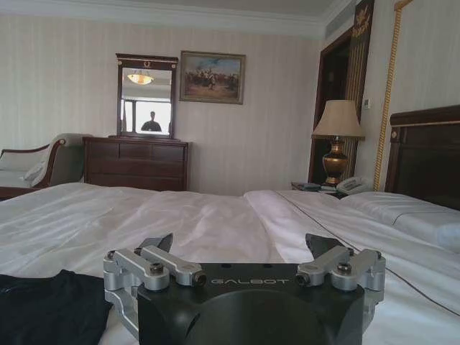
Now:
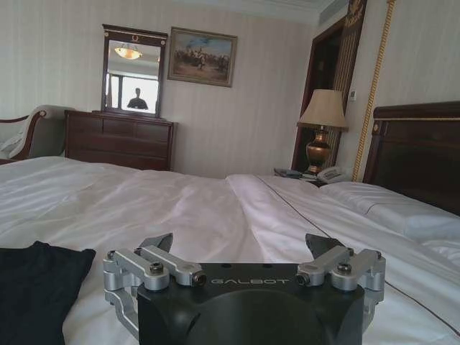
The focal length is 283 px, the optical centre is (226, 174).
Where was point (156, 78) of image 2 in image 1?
[168, 101]
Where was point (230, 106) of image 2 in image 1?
[242, 123]
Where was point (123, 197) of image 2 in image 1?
[144, 220]
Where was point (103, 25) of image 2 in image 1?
[117, 54]
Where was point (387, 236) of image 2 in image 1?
[421, 248]
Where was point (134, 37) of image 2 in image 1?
[145, 63]
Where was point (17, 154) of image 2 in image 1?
[39, 182]
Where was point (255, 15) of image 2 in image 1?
[262, 33]
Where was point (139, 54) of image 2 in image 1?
[150, 79]
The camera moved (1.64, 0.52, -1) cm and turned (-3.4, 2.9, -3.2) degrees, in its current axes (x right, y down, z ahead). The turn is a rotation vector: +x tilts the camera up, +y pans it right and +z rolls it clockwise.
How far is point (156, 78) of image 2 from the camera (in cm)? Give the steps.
Match in image 1: (168, 101)
Lens distortion: small
With the camera's turn undone = (168, 101) rotated by (3.4, -2.9, 3.2) degrees = (157, 78)
Disparity in x = 157 - 156 = 1 px, too small to triangulate
Depth ≈ 342.7 cm
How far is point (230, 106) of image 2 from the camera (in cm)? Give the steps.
Match in image 1: (242, 123)
Lens distortion: small
With the camera's turn undone = (242, 123) rotated by (3.4, -2.9, 3.2) degrees = (231, 106)
Disparity in x = 231 - 230 = 1 px, too small to triangulate
Depth ≈ 360.3 cm
